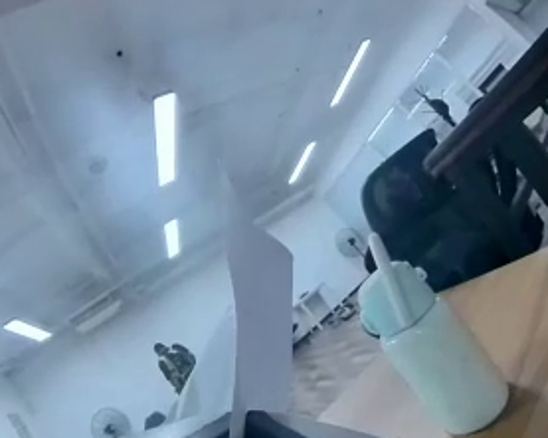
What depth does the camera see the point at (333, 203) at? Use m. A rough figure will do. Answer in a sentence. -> The point at (333, 203) appears at a camera distance of 6.17 m.
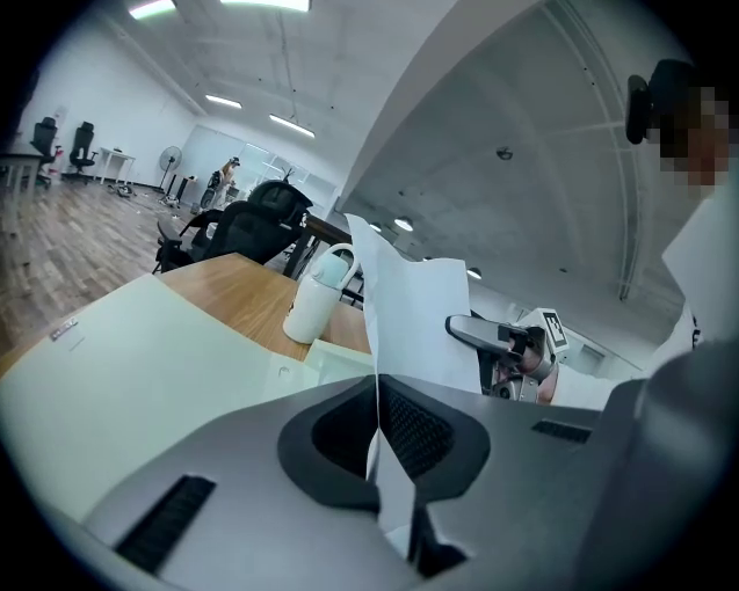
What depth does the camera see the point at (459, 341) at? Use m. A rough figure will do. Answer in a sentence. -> The point at (459, 341) appears at a camera distance of 0.19 m.
